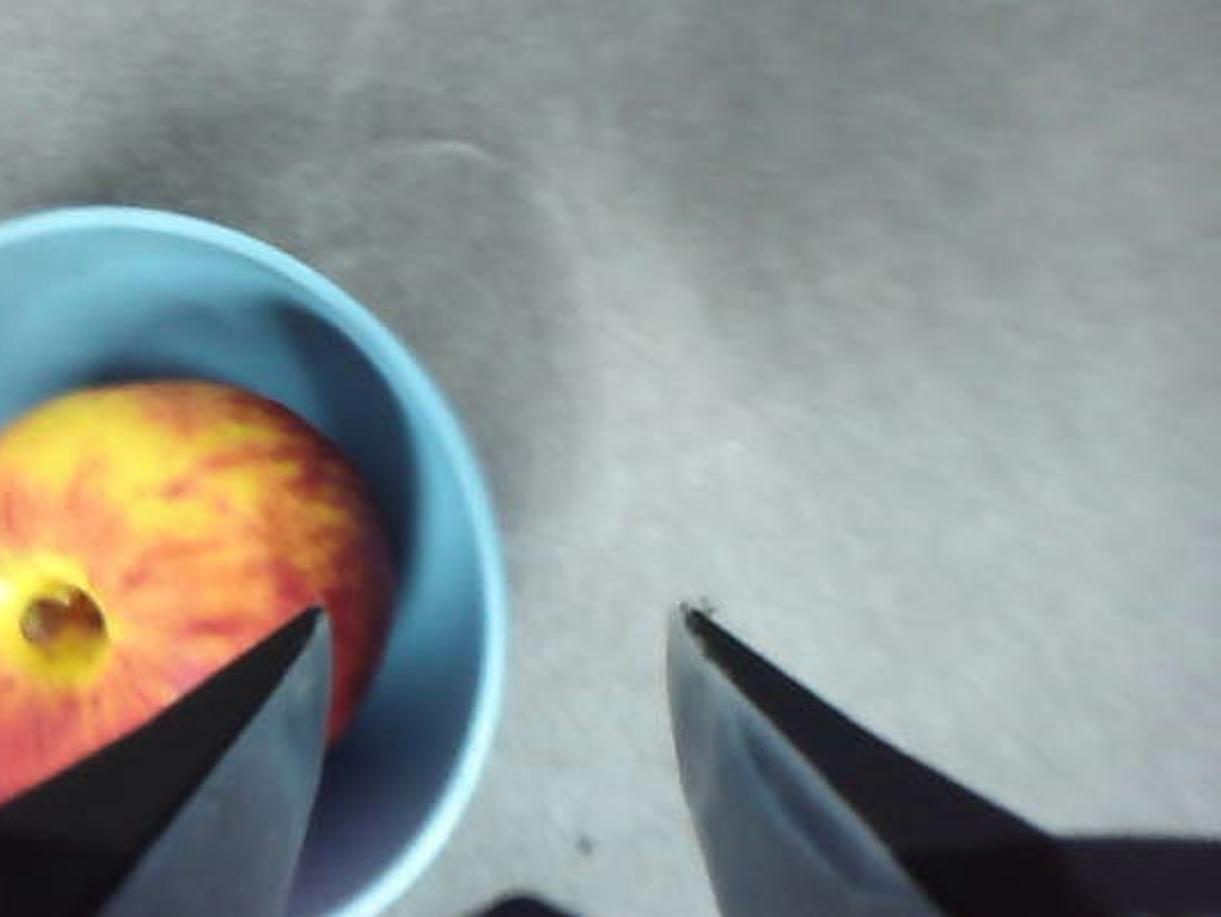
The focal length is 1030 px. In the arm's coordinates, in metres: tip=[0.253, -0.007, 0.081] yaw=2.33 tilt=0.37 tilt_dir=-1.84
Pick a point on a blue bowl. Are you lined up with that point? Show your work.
Blue bowl: pixel (447, 577)
Spot straight below the gripper: (579, 541)
Error right in the picture ~ -0.018 m
Error up in the picture ~ -0.001 m
Picture right, in the arm's axes = (cos(yaw), sin(yaw)) = (cos(2.33), sin(2.33)) = (-0.688, 0.725)
Picture up, in the arm's axes = (-sin(yaw), cos(yaw)) = (-0.725, -0.688)
Move = error right * picture right + error up * picture up = -0.018 * (-0.688, 0.725) + (-0.001) * (-0.725, -0.688) = (0.013, -0.012) m
Goal = tip + move = (0.253, -0.007) + (0.013, -0.012) = (0.266, -0.019) m
Length of the move = sqrt(0.013**2 + (-0.012)**2) = 0.018 m
Lined up (within 0.02 m)? 0.018 < 0.02, so yes
